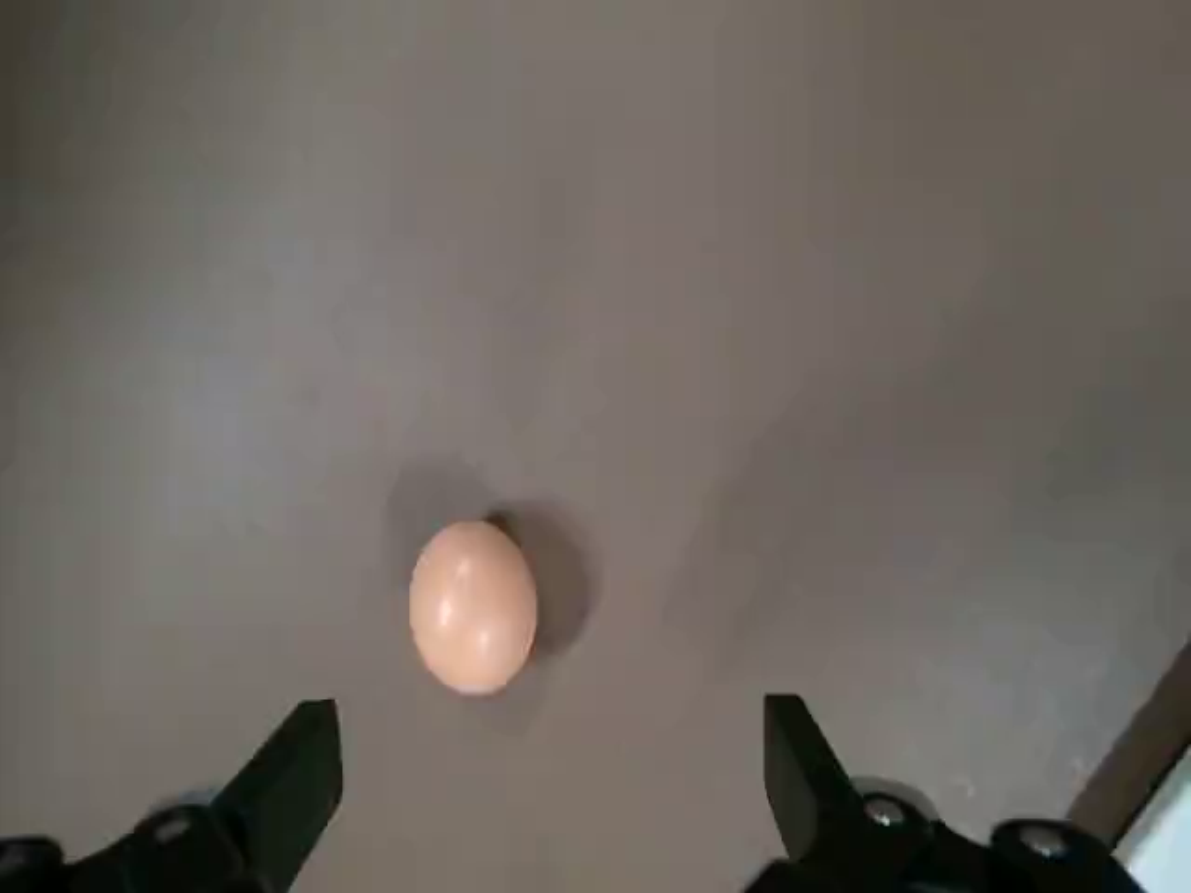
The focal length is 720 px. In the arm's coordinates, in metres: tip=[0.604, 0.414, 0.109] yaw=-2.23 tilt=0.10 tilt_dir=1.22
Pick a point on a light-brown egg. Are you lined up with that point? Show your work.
Light-brown egg: pixel (473, 596)
Spot straight below the gripper: (602, 562)
Gap right in the image: about -0.037 m
Gap up in the image: about -0.001 m
Image right, in the arm's axes = (cos(yaw), sin(yaw)) = (cos(-2.23), sin(-2.23)) = (-0.612, -0.790)
Image up, in the arm's axes = (-sin(yaw), cos(yaw)) = (0.790, -0.612)
Move = gap right * image right + gap up * image up = -0.037 * (-0.612, -0.790) + (-0.001) * (0.790, -0.612) = (0.022, 0.030) m
New position = tip + move = (0.604, 0.414) + (0.022, 0.030) = (0.626, 0.444) m
Length of the move = sqrt(0.022^2 + 0.030^2) = 0.037 m
Lined up (within 0.02 m)? 0.037 >= 0.02, so no
